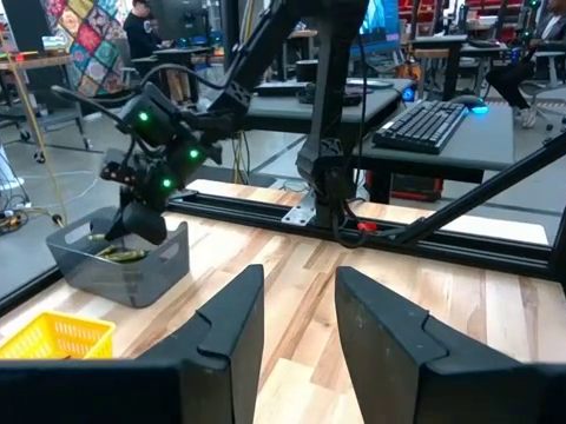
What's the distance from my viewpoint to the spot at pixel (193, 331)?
The spot at pixel (193, 331) sits about 7 centimeters away.
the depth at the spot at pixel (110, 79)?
Estimated at 574 centimeters.
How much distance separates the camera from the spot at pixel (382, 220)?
The depth is 71 centimeters.
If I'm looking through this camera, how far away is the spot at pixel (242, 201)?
Close to 82 centimeters.
